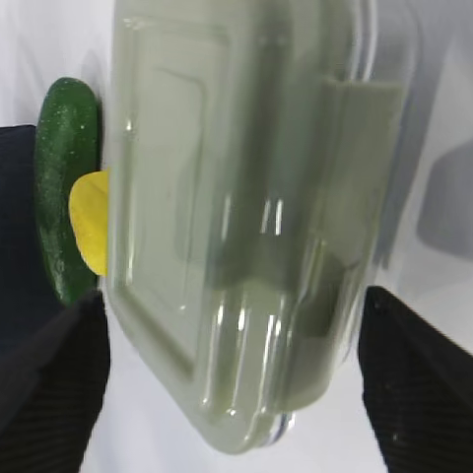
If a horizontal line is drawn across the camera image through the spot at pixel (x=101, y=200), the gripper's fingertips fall below it.
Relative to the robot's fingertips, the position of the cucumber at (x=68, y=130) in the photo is higher.
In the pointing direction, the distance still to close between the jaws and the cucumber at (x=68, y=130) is 0.207 m.
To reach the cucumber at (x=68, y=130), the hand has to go left.
